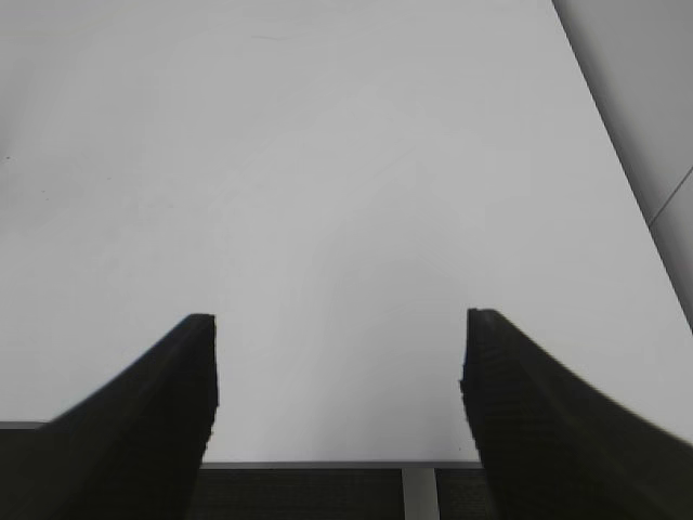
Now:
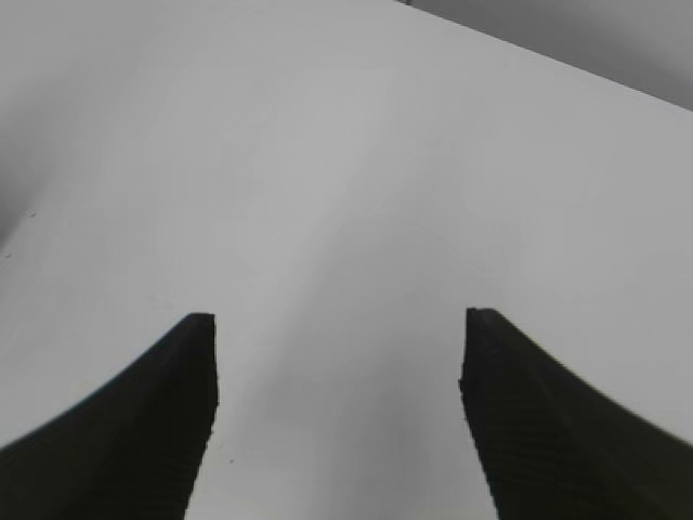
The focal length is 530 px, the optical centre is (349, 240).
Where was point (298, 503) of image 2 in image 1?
[247, 254]
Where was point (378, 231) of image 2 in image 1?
[248, 97]
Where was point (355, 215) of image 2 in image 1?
[229, 94]
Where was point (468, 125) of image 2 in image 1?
[291, 22]
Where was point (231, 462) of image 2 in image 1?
[191, 248]
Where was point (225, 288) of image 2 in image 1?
[150, 161]
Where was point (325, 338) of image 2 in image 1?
[233, 165]
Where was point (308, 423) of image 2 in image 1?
[238, 212]
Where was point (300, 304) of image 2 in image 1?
[208, 153]
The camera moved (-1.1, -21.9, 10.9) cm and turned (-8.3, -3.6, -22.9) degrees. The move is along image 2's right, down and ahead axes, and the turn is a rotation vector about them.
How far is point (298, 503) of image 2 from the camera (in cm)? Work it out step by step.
Match in image 1: (247, 254)
Lens distortion: small
With the camera's turn undone = (247, 254) rotated by (8.3, 3.6, 22.9) degrees = (297, 145)
Shift in y = 145 − 503 = -358 px
Pixels from centre = 145 − 240 = -95 px
Depth = (focal length × move down − pixels from centre × move ahead) / shift = (530 × (-21.9) − (-95) × 10.9) / (-358) = (-11607 − (-1035.5)) / (-358) = -10571.5 / (-358) = 29.5 cm
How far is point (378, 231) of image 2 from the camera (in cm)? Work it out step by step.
Match in image 1: (248, 97)
Lens distortion: small
With the camera's turn undone = (248, 97) rotated by (8.3, 3.6, 22.9) degrees = (359, -10)
Shift in y = -10 − 231 = -241 px
Pixels from centre = -10 − 240 = -250 px
Depth = (focal length × move down − pixels from centre × move ahead) / shift = (530 × (-21.9) − (-250) × 10.9) / (-241) = (-11607 − (-2725)) / (-241) = -8882 / (-241) = 36.9 cm
